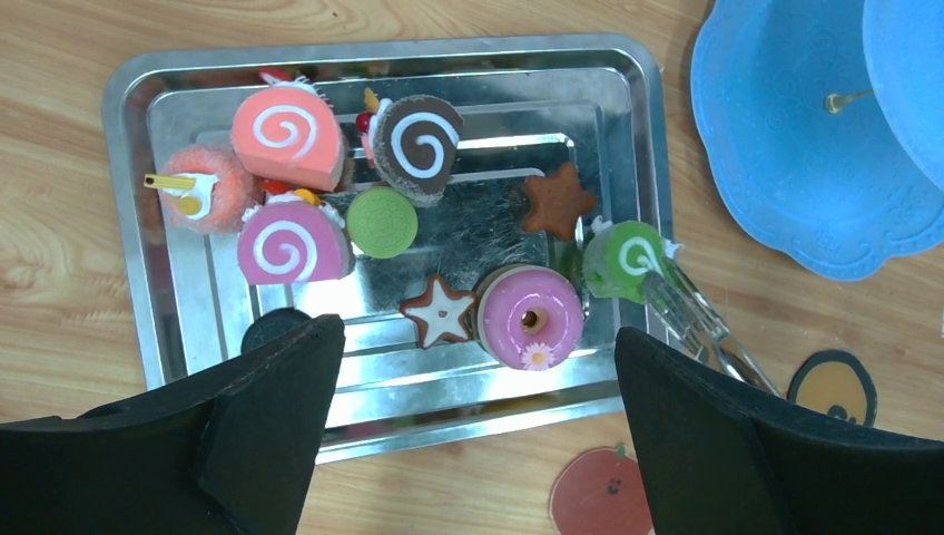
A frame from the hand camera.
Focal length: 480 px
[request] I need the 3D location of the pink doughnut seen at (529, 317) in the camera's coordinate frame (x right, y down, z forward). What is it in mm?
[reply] (34, 31, 331)
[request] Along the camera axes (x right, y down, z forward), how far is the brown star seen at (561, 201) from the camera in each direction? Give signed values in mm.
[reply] (53, -47, 314)
